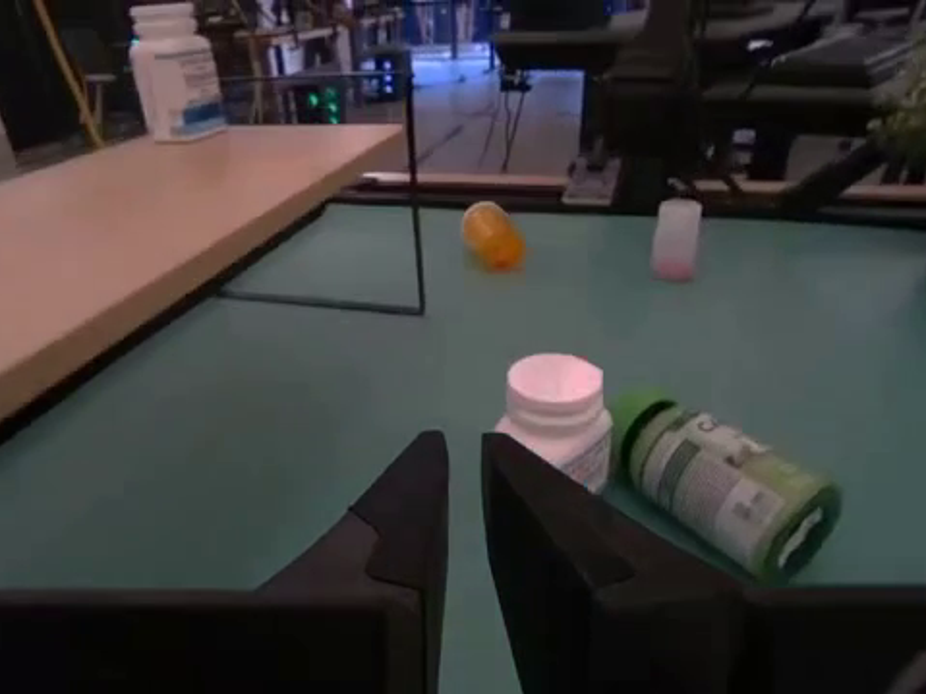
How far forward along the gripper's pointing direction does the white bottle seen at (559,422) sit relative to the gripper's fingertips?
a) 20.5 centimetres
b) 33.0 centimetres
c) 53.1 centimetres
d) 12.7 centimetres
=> d
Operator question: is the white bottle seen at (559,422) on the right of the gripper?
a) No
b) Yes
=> b
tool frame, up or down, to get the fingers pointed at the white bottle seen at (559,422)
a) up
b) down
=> b
